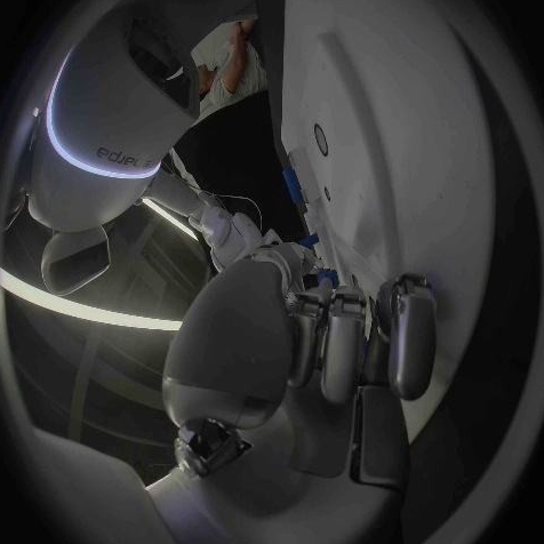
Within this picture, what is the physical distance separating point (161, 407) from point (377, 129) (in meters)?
2.902

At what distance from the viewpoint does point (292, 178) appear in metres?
0.237

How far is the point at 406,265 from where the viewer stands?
0.194ft

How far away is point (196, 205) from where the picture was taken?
17.27 inches

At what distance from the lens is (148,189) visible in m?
0.349

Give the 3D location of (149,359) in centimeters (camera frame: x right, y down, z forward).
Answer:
(-207.4, 117.6, 196.3)

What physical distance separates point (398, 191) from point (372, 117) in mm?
28

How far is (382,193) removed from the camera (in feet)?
0.181

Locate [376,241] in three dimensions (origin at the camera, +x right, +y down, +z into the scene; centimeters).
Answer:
(5.7, -1.3, 7.2)

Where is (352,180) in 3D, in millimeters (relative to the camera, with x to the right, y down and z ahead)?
(45, -41, 73)

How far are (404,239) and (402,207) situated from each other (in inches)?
0.52

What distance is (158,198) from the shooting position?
380 mm

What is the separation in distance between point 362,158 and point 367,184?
10 mm

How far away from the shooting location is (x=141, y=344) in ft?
6.204

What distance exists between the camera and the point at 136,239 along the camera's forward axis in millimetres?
2026

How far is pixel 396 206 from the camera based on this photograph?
0.054m
